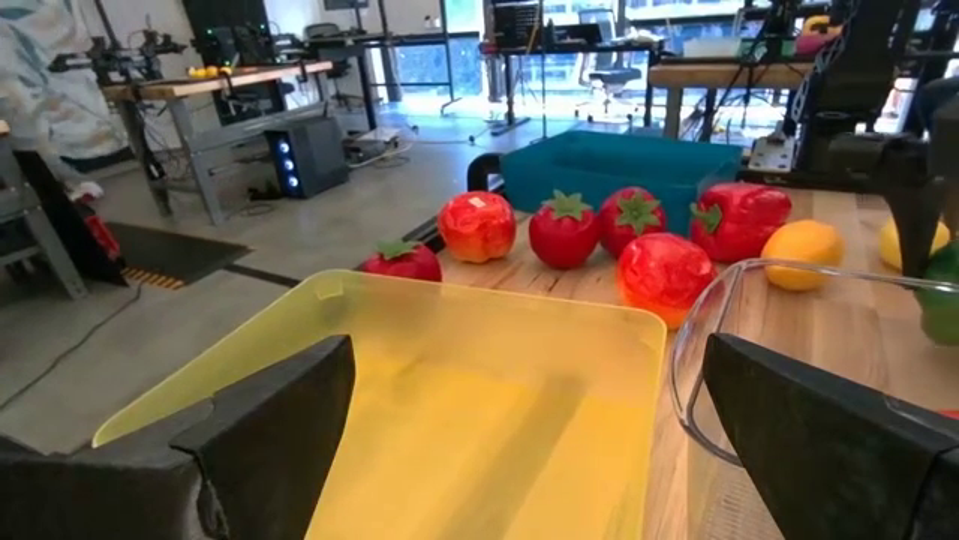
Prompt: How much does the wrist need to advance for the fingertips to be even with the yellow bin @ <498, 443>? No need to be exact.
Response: 15 centimeters

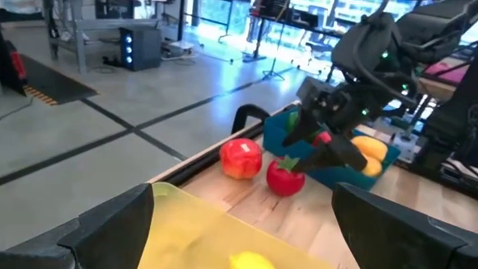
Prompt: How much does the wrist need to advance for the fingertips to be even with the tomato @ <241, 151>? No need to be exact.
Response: 35 centimeters

